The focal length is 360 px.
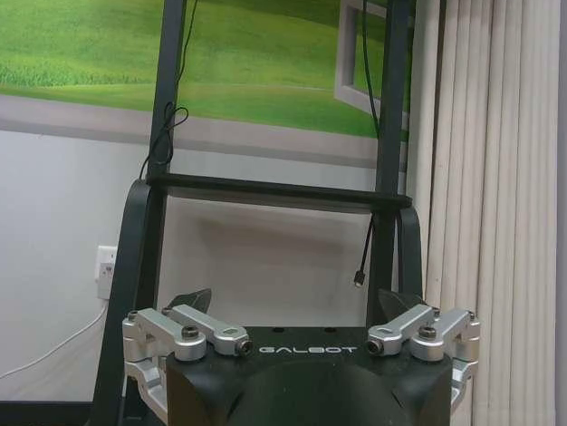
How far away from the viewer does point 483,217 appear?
85.4 centimetres

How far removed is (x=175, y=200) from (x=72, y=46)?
1.480 feet

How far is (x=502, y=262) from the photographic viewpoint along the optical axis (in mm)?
852

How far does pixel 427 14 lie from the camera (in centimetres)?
89.1

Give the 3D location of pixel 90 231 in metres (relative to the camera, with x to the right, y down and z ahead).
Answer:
(-0.468, 0.045, 0.845)

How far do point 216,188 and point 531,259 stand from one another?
0.779 m

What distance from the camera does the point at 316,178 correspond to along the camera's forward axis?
0.941 metres

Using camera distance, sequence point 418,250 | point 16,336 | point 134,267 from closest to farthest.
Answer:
point 134,267 < point 418,250 < point 16,336

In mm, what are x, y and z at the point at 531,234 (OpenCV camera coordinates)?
(606, 52, 869)

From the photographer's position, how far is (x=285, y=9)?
3.092ft

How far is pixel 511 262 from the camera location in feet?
2.807

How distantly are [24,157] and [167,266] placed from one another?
0.427 metres

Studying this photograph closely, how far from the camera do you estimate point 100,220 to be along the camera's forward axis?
85.0 centimetres

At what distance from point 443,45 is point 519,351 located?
0.766m

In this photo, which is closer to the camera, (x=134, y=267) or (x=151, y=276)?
(x=134, y=267)

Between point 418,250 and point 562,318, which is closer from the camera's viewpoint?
point 418,250

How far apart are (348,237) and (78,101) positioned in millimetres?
759

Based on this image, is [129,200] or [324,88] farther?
[324,88]

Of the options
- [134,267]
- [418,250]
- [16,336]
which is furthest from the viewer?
[16,336]

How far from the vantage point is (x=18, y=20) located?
0.837 metres

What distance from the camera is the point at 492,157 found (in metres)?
0.863

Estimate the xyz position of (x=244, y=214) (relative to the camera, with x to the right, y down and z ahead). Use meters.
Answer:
(-0.101, 0.004, 0.906)

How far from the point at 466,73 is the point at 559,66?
0.283 meters
